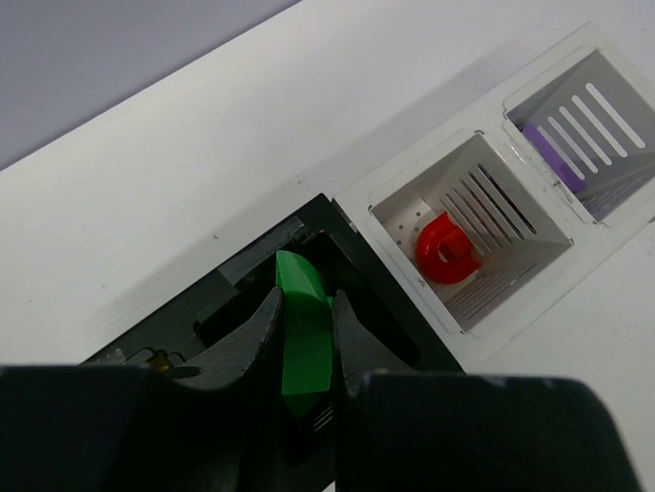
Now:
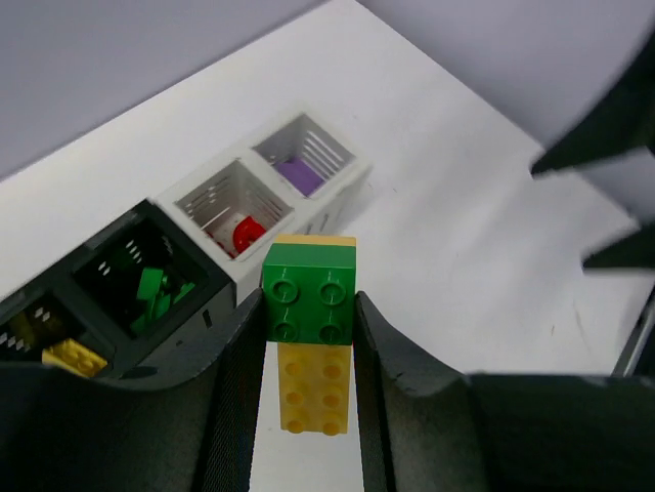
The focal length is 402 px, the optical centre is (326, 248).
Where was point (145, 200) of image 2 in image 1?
[320, 198]
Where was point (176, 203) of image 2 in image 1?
[373, 207]
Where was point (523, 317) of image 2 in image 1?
out of view
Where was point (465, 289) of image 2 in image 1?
out of view
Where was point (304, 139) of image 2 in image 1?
[568, 98]
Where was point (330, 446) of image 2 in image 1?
out of view
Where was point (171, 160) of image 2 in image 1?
[324, 102]
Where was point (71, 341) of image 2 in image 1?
hidden
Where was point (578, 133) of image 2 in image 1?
out of view
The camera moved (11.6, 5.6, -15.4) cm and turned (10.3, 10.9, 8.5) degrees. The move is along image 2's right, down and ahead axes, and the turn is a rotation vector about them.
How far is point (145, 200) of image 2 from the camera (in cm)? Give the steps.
Same point in image 1: (320, 198)
Lens distortion: small
Without the rotation = (320, 198) rotated by (-10.3, -10.9, -8.5) degrees = (241, 277)
Parallax in x = 241 - 145 = 96 px
Pixels from centre = 241 - 326 = -85 px
Depth = (focal length × move right - pixels from centre × move ahead) / parallax = (402 × 11.6 - (-85) × (-15.4)) / 96 = (4663.2 - 1309) / 96 = 3354.2 / 96 = 34.9 cm
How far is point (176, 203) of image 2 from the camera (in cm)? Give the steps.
Same point in image 1: (373, 207)
Lens distortion: small
Without the rotation = (373, 207) rotated by (-10.3, -10.9, -8.5) degrees = (295, 279)
Parallax in x = 295 - 176 = 119 px
Pixels from centre = 295 - 326 = -31 px
Depth = (focal length × move right - pixels from centre × move ahead) / parallax = (402 × 11.6 - (-31) × (-15.4)) / 119 = (4663.2 - 477.4) / 119 = 4185.8 / 119 = 35.2 cm
